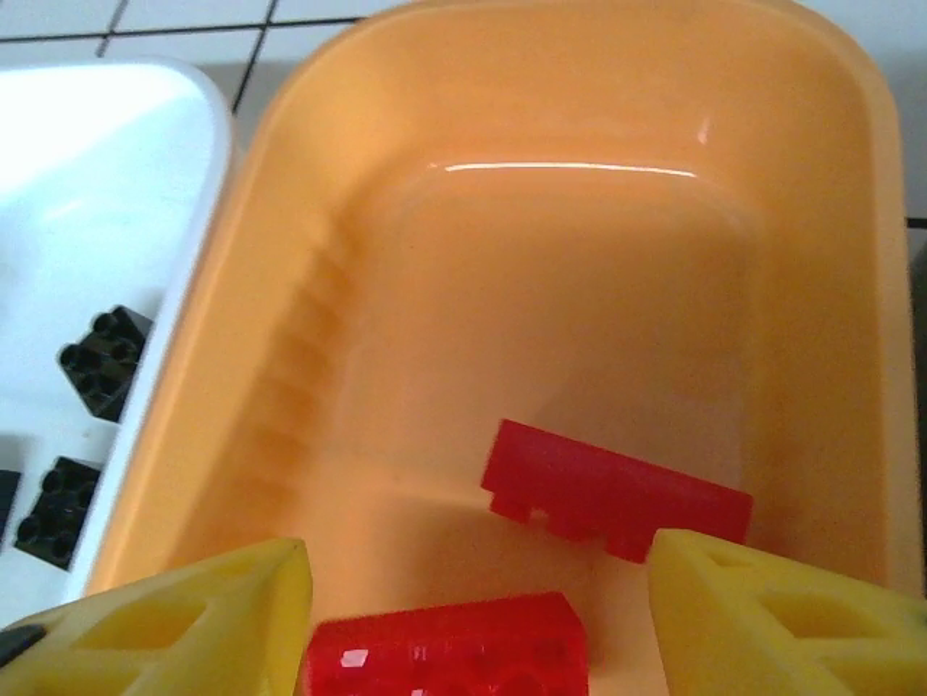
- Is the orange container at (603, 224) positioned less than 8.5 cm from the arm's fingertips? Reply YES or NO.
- NO
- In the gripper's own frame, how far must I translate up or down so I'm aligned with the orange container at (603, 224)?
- up: 2.4 cm
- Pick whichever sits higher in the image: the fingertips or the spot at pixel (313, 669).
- the fingertips
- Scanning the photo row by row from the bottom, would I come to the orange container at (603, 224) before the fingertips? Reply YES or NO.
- NO
